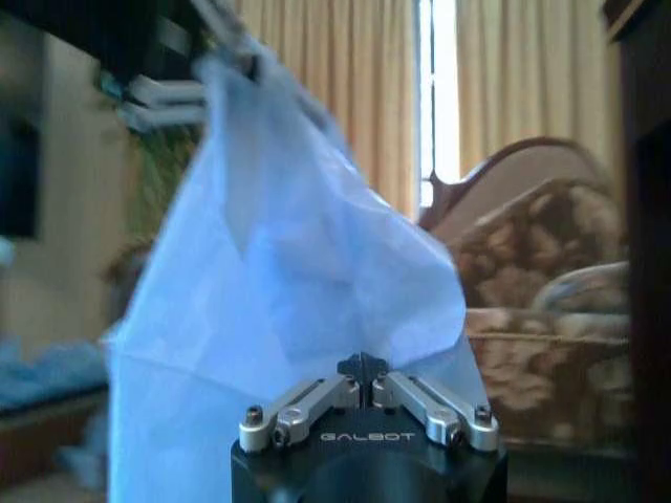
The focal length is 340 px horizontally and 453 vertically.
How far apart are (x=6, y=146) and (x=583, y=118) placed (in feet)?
10.89

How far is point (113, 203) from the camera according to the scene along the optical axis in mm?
2442

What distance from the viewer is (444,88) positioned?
2358 mm

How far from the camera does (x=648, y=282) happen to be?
42.5 cm

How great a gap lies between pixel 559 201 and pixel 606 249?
0.22m

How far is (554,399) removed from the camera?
695 mm

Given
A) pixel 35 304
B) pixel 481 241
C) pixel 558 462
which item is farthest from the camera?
pixel 35 304

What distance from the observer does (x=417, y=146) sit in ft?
7.60

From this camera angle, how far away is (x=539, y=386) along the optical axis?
27.81 inches

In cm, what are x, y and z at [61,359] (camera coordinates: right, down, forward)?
(-109.3, 30.0, 132.9)

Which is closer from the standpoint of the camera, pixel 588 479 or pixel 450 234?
pixel 588 479

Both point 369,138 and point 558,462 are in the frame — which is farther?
point 369,138

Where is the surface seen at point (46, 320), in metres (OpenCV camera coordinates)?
(-1.739, 0.276, 2.008)

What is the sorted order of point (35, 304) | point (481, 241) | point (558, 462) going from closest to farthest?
point (558, 462)
point (481, 241)
point (35, 304)

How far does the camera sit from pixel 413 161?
2314 mm

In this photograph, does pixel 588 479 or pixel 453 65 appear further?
pixel 453 65

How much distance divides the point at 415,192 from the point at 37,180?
220.9 cm

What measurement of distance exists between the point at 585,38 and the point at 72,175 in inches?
132.39

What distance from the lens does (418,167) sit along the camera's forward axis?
2316mm

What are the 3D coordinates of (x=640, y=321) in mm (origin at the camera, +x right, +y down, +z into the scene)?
(388, 61, 437)

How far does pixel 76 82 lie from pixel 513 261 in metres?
2.63

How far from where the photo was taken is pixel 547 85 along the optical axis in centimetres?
223.8

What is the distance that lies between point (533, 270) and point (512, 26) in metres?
1.59
